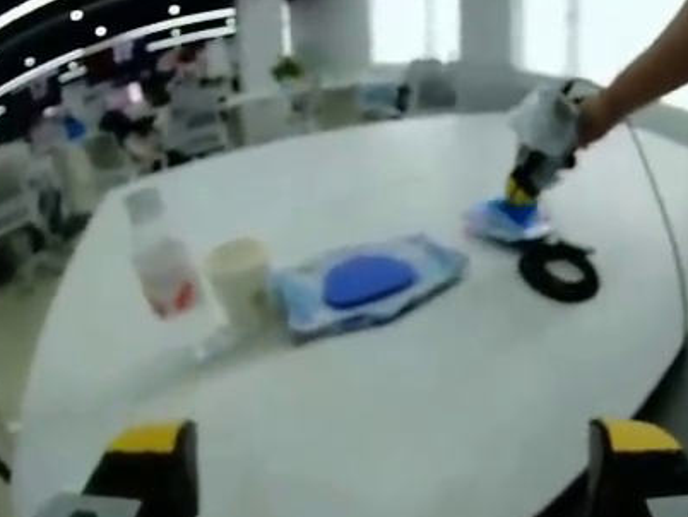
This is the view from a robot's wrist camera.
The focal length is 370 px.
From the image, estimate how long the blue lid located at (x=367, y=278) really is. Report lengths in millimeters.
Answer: 108 mm
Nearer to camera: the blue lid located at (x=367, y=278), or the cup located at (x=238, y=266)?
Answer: The cup
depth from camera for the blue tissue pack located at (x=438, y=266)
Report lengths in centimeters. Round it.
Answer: 43 cm
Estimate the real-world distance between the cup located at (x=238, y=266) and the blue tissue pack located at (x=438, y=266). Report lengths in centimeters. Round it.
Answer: 23 cm
